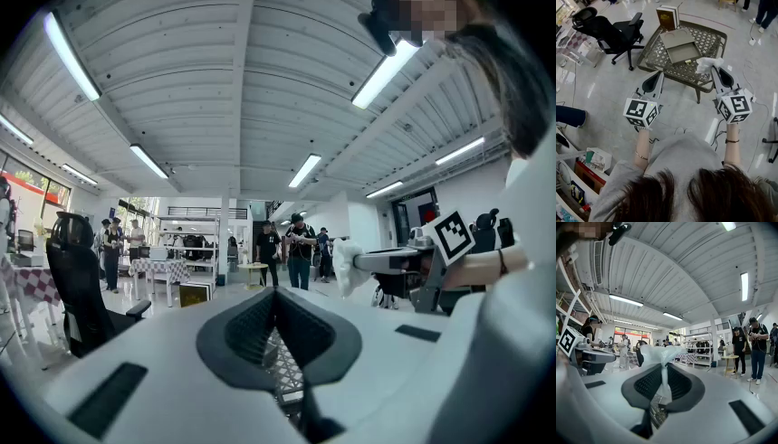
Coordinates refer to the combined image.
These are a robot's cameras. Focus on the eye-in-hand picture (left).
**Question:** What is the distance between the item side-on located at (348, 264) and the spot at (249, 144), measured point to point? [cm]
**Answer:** 261.5

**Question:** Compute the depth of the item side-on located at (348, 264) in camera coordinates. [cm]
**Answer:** 20.4

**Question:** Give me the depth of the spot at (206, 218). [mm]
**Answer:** 3415

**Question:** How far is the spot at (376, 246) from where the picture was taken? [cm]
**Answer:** 399.1

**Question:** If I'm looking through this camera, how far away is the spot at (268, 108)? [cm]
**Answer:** 154.8

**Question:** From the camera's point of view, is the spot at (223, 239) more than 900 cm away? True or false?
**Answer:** False.

